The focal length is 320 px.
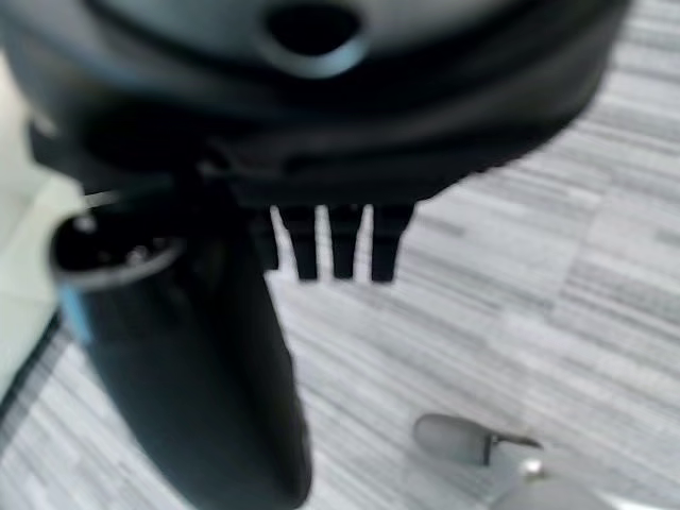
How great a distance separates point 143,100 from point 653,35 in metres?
1.05

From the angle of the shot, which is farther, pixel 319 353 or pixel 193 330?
pixel 319 353

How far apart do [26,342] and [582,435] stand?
3.744 feet

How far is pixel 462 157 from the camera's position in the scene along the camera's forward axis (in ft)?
0.21

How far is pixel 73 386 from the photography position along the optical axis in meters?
0.81

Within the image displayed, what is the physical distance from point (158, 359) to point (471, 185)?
0.71 m

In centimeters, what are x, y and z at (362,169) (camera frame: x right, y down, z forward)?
(0.5, -1.9, 6.3)

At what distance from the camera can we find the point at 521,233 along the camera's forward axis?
0.62 meters

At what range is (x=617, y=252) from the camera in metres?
0.57

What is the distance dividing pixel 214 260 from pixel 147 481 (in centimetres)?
88.3

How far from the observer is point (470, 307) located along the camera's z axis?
0.61 m

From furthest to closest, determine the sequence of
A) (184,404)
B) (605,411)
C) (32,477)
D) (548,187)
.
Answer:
(32,477) > (548,187) > (605,411) > (184,404)

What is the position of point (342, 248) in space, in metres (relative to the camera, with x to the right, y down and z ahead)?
(0.002, -0.009, 0.158)

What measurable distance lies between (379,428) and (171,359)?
0.61m

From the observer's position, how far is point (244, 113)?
0.170 feet

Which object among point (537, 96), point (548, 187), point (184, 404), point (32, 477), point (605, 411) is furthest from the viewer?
point (32, 477)

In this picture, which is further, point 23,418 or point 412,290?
point 23,418

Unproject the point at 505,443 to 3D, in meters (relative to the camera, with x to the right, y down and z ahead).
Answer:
(0.279, 0.298, 0.537)

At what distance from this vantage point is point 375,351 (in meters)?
0.63

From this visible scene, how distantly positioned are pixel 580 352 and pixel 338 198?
2.121 feet

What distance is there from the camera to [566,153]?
2.116 feet

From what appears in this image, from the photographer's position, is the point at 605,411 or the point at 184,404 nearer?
the point at 184,404

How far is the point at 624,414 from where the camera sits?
0.51m
